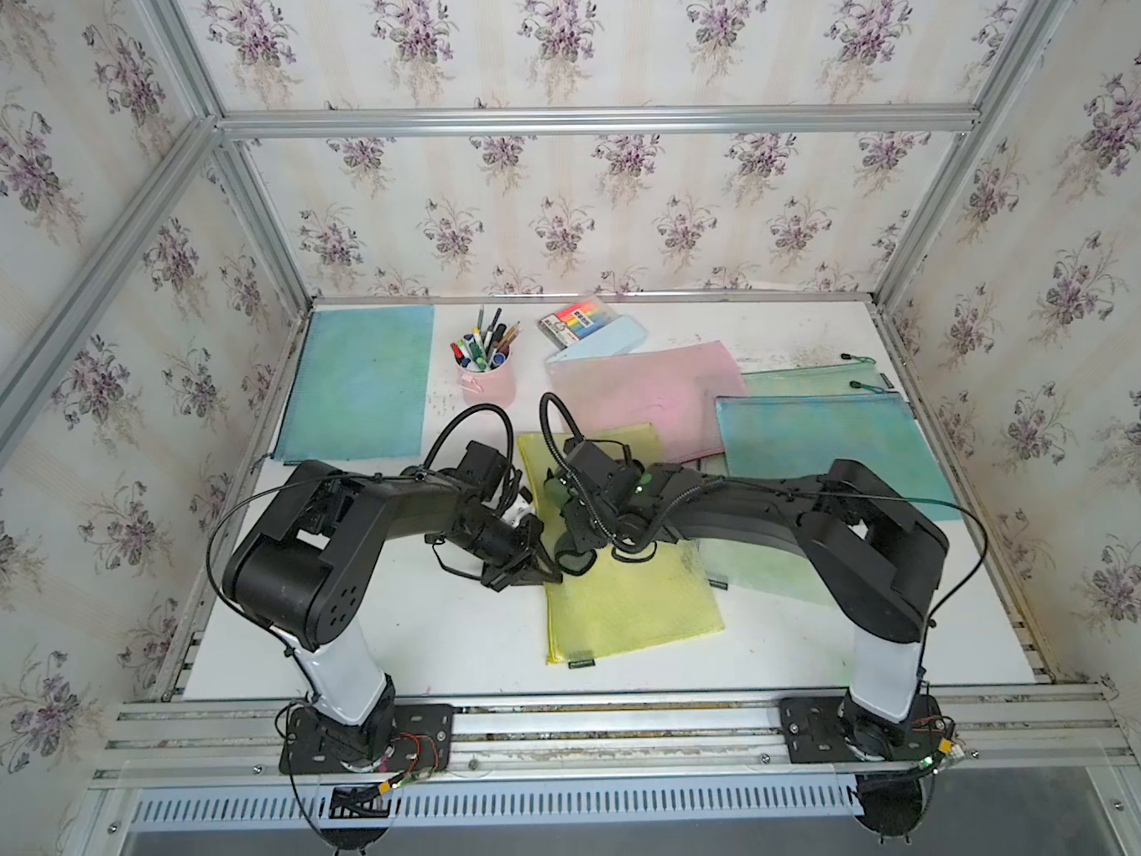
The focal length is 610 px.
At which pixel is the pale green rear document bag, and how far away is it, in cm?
(846, 379), 110.6 cm
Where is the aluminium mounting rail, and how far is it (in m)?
(201, 742), 0.757 m
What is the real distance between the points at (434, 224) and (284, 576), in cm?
79.3
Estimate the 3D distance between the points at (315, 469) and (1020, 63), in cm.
107.5
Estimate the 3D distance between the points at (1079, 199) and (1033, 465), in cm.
38.5
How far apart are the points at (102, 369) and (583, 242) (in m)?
0.78
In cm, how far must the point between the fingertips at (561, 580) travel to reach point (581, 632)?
7.3
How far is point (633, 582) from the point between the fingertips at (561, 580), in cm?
10.2
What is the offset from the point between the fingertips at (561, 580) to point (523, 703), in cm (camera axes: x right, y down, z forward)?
-4.7, 12.7, -8.3
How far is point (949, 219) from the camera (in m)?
1.09
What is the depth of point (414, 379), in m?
1.11
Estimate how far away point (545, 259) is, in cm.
121.7
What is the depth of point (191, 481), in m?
0.94
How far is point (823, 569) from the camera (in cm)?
49.6
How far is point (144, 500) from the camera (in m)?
0.83
